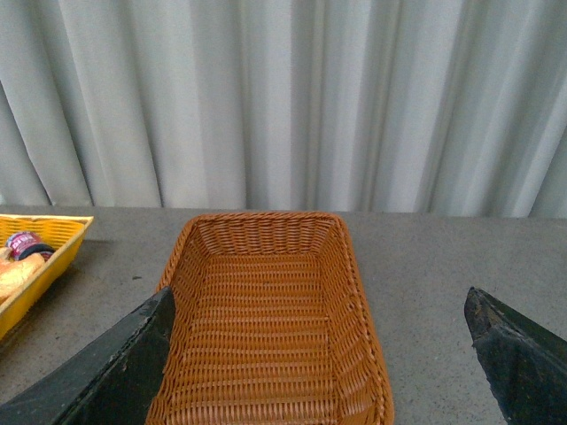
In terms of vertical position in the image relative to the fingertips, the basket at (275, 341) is further down.
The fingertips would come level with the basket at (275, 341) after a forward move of 207 mm.
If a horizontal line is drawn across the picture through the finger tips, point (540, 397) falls below it.
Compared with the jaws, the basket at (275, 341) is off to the left.
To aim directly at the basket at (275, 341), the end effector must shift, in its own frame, down.
